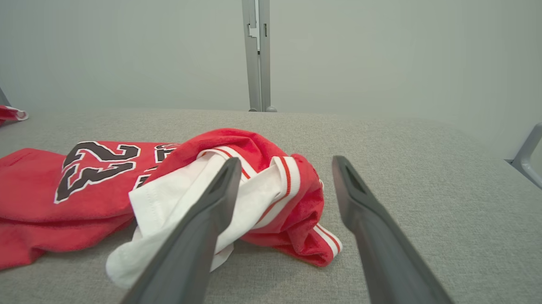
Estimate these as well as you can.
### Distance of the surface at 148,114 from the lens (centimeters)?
about 45.3 centimeters

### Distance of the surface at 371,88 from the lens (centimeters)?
about 72.5 centimeters

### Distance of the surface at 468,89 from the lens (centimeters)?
about 69.1 centimeters

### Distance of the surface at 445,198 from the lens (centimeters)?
about 25.5 centimeters

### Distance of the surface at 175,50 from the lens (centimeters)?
about 71.7 centimeters

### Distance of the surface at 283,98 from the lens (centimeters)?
about 78.1 centimeters

